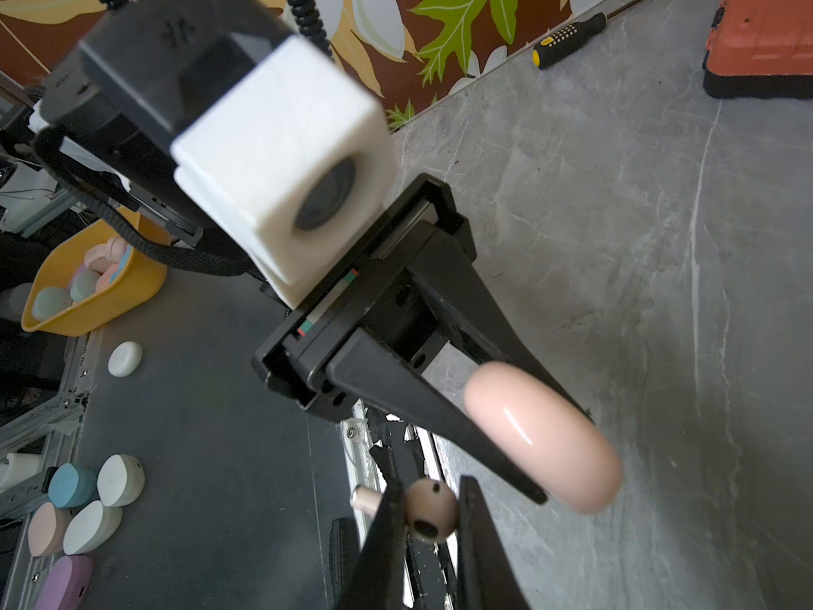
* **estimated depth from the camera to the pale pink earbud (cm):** 8.9
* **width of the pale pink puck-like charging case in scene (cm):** 2.3
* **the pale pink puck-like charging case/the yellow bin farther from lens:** yellow bin
